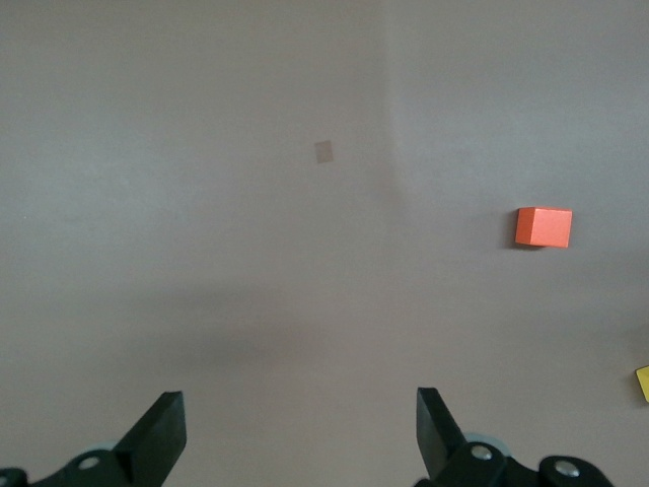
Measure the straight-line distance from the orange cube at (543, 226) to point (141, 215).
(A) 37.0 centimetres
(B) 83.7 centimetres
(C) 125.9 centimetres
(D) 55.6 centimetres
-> (D) 55.6 centimetres
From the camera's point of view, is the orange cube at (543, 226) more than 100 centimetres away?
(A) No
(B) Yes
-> (A) No
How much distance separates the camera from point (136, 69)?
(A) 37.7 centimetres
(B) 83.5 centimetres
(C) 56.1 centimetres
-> (C) 56.1 centimetres
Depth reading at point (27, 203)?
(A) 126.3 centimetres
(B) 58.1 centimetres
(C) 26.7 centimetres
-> (B) 58.1 centimetres
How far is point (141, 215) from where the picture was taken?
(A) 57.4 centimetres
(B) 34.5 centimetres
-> (A) 57.4 centimetres
